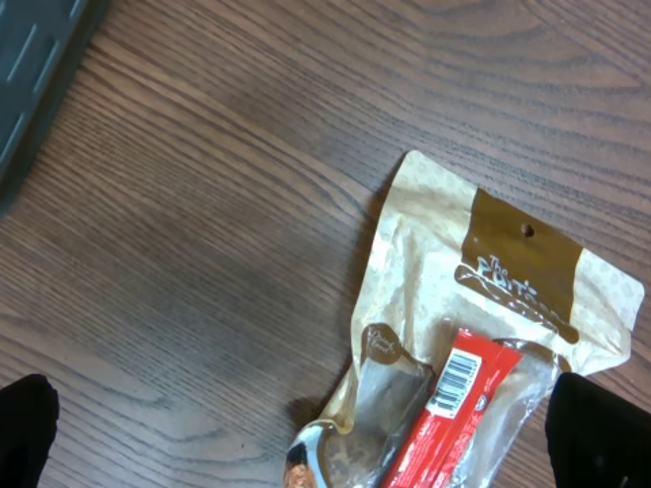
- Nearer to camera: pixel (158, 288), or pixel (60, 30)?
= pixel (60, 30)
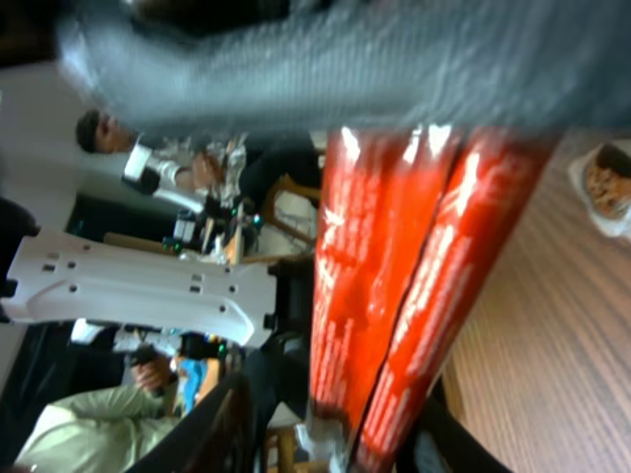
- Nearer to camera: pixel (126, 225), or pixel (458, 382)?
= pixel (458, 382)
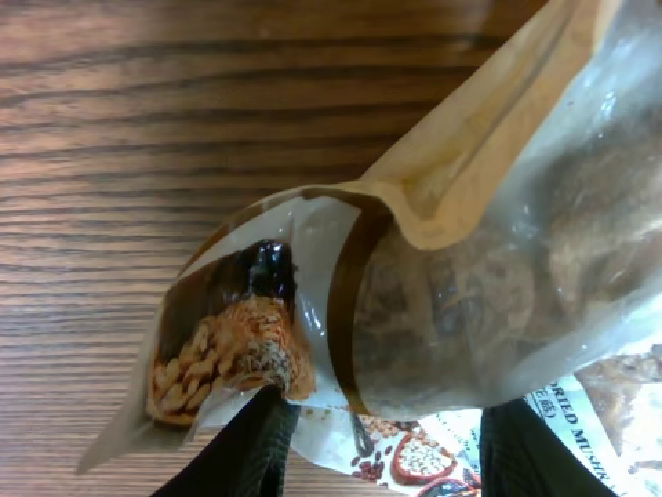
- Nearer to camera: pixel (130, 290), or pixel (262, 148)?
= pixel (262, 148)
